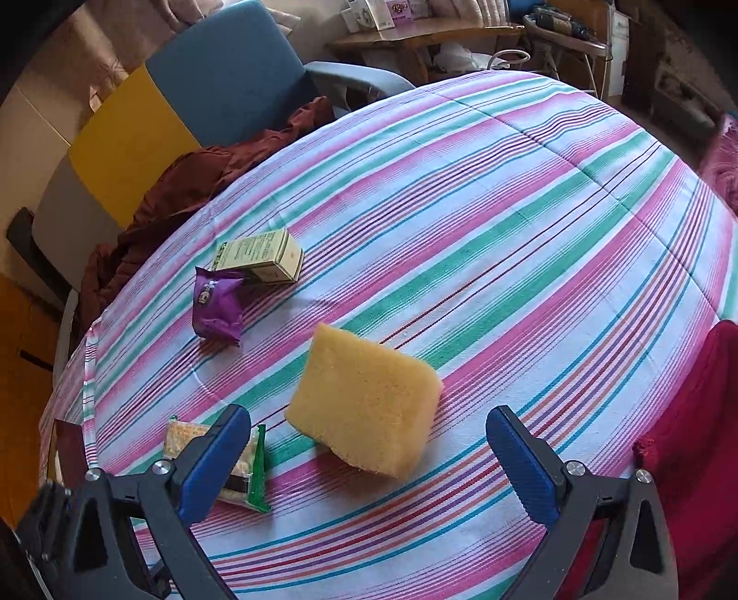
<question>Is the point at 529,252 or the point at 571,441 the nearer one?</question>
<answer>I'd say the point at 571,441.</answer>
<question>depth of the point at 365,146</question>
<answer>It's about 26.0 centimetres away.</answer>
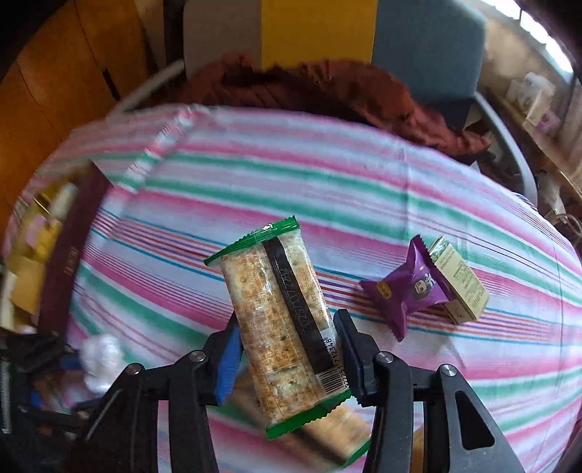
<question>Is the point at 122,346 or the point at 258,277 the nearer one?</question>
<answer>I'd say the point at 258,277.</answer>
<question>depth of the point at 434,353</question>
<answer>It's about 14.5 centimetres away.</answer>
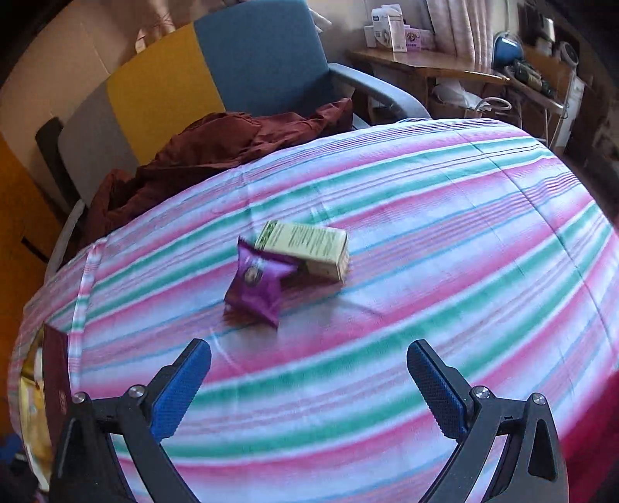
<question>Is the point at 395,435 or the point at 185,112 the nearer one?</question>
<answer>I'd say the point at 395,435.</answer>
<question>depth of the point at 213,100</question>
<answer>It's about 58.6 centimetres away.</answer>
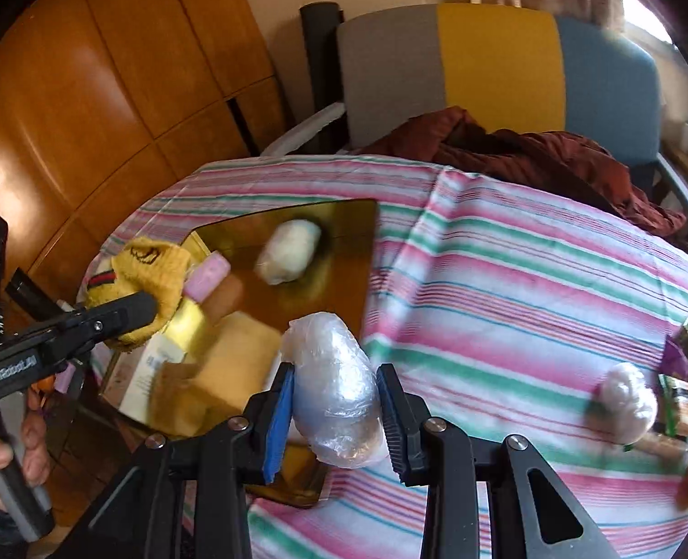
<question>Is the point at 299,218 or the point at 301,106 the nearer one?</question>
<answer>I'd say the point at 299,218.</answer>
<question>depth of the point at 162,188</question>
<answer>It's about 85.4 centimetres away.</answer>
